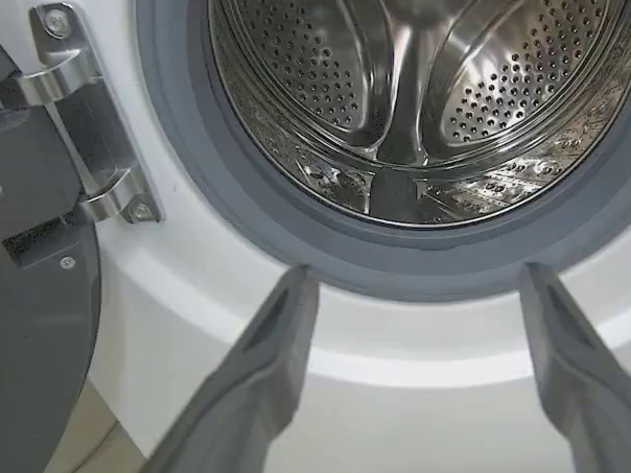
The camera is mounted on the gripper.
**How much further away from here is the surface at (99,287) than the surface at (622,189)? Use a full sentence.**
The offset in depth of the surface at (99,287) relative to the surface at (622,189) is 6.6 cm.

**Depth comparison between the surface at (344,236) and the surface at (605,195): which is farther? Use a full sentence.**
Between the surface at (344,236) and the surface at (605,195), the greater distance from the camera belongs to the surface at (344,236).

**Measure the surface at (344,236) to the surface at (200,93), straight line. Use a full sentence.**
The real-world distance between the surface at (344,236) and the surface at (200,93) is approximately 15.8 cm.

**How far is the surface at (72,110) from me, looking through this camera? Use a full sentence.**
From the lens, the surface at (72,110) is about 34.2 cm away.

**I want to know how far the surface at (200,93) is from the camera. Use a full sentence.**
Seen from the camera, the surface at (200,93) lies at a depth of 34.0 cm.

**Are the camera and the surface at (47,209) more than 20 cm apart? Return a boolean.**
True

